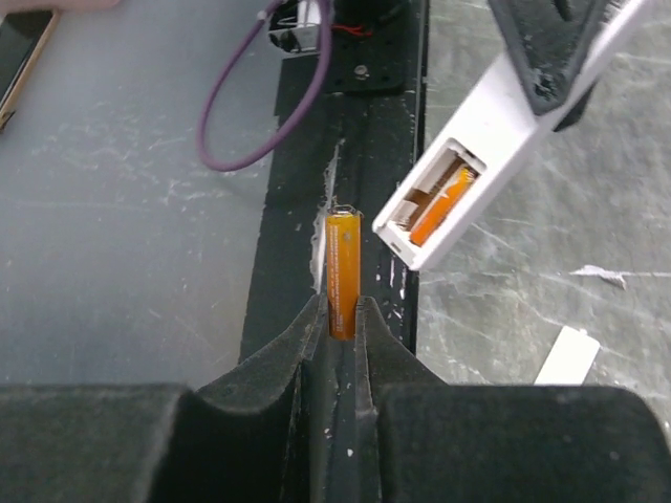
I need to know: is pixel (473, 196) nearer the camera than pixel (33, 153) is?
yep
What's the depth to pixel (440, 340)? Report lengths in cm. Number only.
30.2
I'd like the distance from the camera to pixel (664, 187). Report lengths in cm. Number only.
30.0
I'd like the distance from the camera to pixel (197, 309). Report lengths in cm. Number only.
35.2
Estimate how far from the lens pixel (5, 358) is. Report lengths in cm. Number only.
38.3
